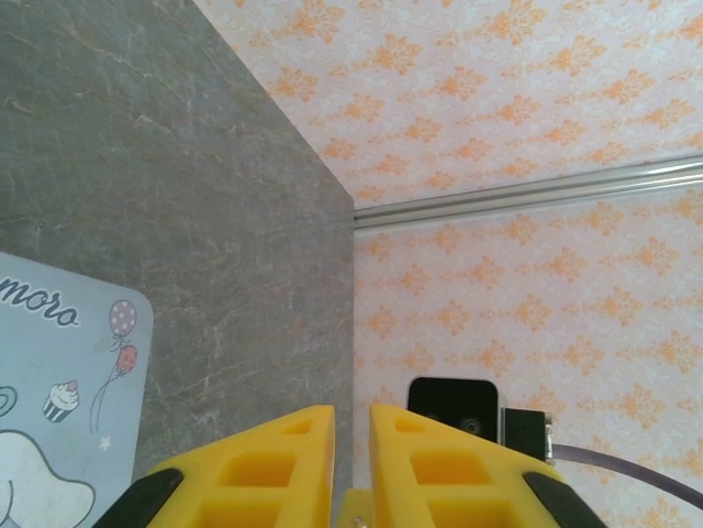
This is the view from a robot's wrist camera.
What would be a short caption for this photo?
Robot gripper beside a cartoon mat and floral wallpaper
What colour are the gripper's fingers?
The gripper's fingers are yellow.
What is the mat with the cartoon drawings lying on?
A grey marbled surface
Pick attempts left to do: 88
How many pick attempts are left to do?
There are 88 pick attempts left to do.
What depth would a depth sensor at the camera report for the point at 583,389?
0.626 metres.
